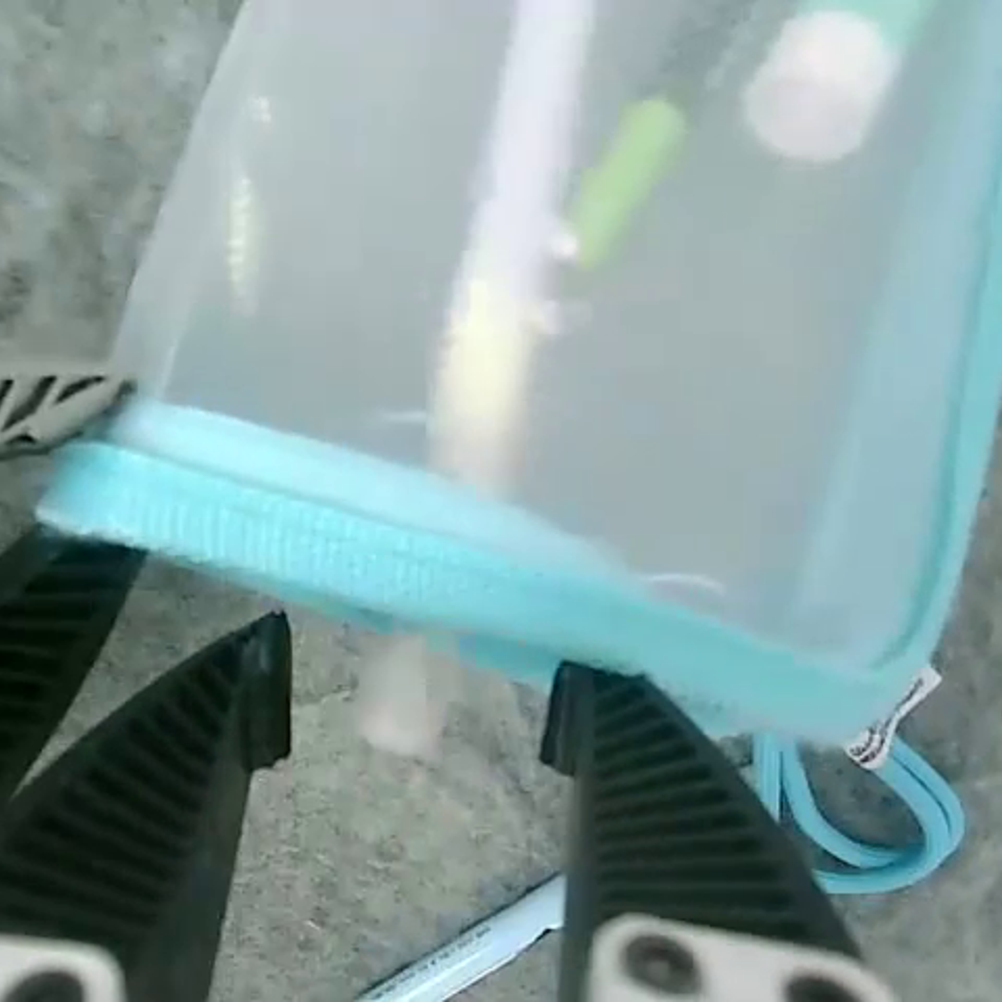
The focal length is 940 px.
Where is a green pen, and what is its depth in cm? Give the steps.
Location: (625, 178)
Edges: (630, 106), (683, 139)
Span in the image = √((683 - 630)² + (139 - 106)²) = 62 px
Real span ≈ 1.2 cm
Depth = focal length × real span / span in the image = 940 × 1.2 / 62 = 18.2 cm
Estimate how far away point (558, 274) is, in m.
0.185
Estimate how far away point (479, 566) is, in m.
0.123
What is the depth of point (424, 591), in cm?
12.3
